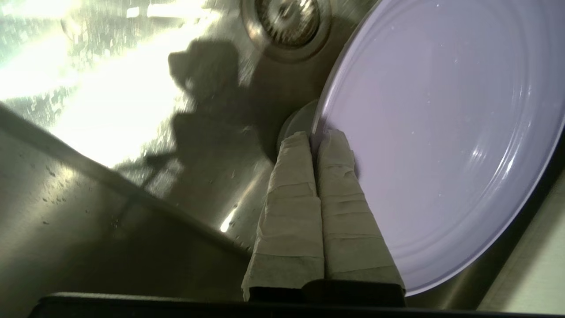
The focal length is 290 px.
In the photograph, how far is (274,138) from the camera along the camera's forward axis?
360mm

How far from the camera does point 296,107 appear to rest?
1.211 ft

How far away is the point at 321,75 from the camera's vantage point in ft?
1.246

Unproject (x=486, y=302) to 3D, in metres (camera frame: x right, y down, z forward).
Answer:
(0.179, 0.126, 0.248)

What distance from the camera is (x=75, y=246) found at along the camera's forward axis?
273 mm

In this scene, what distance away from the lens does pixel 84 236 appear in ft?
0.907

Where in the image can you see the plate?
(441, 133)

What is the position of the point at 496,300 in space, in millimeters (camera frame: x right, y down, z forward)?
(186, 123, 245)

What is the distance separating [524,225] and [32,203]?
457 mm

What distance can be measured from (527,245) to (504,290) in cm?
4.7

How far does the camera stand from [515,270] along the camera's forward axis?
0.250 metres

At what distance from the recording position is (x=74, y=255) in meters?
0.273

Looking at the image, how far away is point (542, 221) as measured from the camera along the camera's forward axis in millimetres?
260
